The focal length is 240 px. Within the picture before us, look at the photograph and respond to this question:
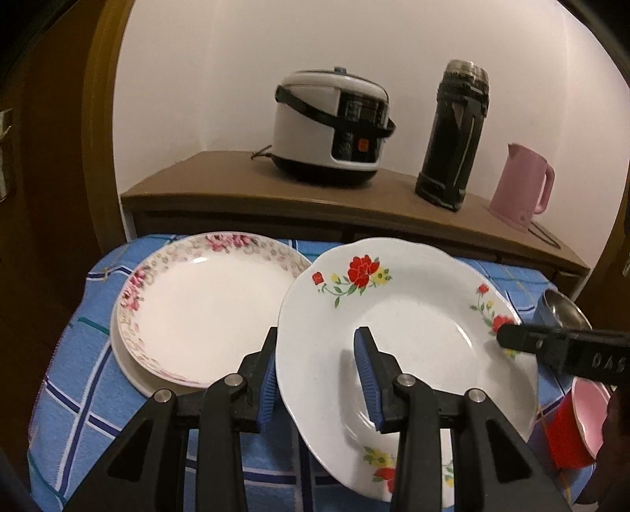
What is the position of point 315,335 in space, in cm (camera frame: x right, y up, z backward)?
(-0.1, -3.2, -12.0)

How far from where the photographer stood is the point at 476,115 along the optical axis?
30.4cm

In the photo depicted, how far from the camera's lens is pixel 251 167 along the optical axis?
452 mm

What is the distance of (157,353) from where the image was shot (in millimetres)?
139

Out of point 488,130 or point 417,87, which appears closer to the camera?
point 417,87

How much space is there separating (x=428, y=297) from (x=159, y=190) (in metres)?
0.380

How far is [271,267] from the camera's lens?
9.43 inches

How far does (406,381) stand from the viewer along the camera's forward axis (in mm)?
75

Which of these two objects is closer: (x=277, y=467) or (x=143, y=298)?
(x=277, y=467)

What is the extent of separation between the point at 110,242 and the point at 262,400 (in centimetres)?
35.9

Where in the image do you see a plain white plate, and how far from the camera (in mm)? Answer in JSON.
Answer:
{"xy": [130, 366], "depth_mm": 126}

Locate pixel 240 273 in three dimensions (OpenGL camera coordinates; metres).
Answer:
(-0.076, -0.001, -0.233)

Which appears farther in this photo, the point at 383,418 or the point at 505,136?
the point at 505,136

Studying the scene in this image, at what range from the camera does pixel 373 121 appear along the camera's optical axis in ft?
1.114

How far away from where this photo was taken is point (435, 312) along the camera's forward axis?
16.4 centimetres

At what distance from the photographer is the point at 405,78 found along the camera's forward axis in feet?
1.663

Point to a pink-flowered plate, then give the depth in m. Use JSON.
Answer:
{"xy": [208, 303], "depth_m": 0.199}

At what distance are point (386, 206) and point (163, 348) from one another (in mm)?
350

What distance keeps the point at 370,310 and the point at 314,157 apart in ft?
0.939

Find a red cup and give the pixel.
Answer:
(575,425)
